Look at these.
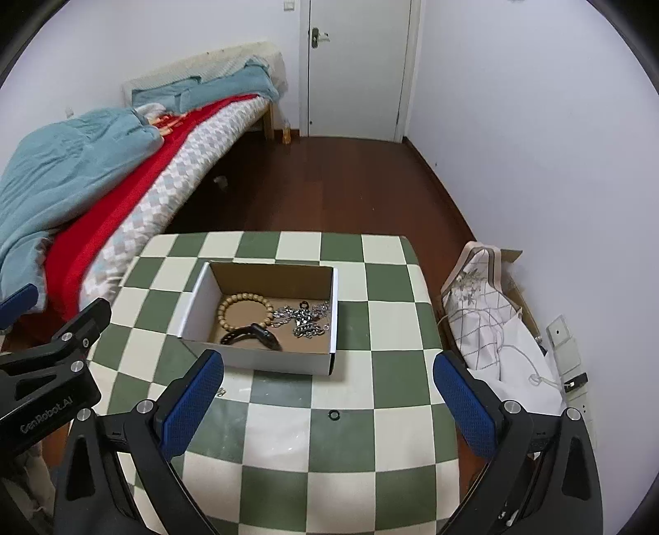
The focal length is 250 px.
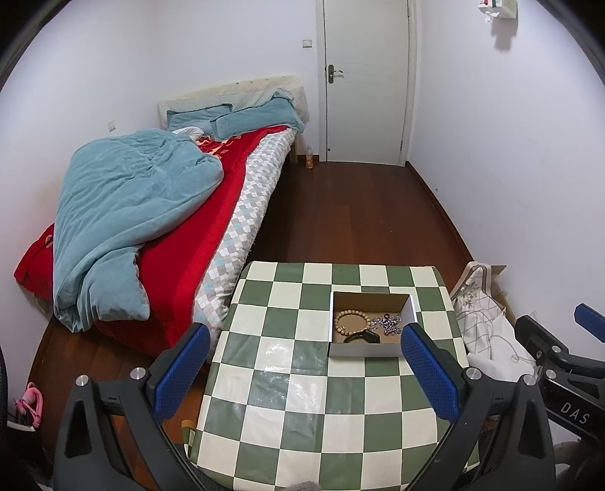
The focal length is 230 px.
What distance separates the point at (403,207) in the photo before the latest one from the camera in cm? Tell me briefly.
The point at (403,207) in the photo before the latest one sits about 135.3 cm away.
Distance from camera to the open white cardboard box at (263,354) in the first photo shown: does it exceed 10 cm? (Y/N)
Y.
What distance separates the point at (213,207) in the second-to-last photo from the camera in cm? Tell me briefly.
129.0 cm or so.
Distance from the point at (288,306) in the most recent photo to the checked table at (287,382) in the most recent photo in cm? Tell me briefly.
Just about 18.9 cm.
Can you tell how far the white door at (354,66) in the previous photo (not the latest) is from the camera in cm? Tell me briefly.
Approximately 151.2 cm.
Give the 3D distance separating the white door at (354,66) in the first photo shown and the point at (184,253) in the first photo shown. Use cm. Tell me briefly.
I get 205.6 cm.
